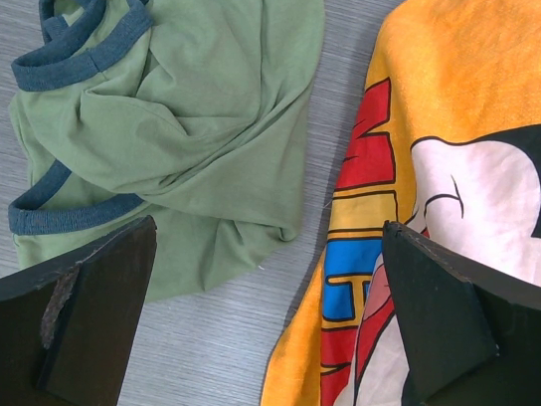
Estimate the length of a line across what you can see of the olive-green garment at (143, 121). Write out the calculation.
Physical size ≈ 21.9 cm
Endpoints: (12, 120), (305, 123)
Apparent size = √((305 - 12)² + (123 - 120)²) = 293 px
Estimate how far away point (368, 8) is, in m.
0.338
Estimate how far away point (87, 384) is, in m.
0.096
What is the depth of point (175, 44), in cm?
26.0
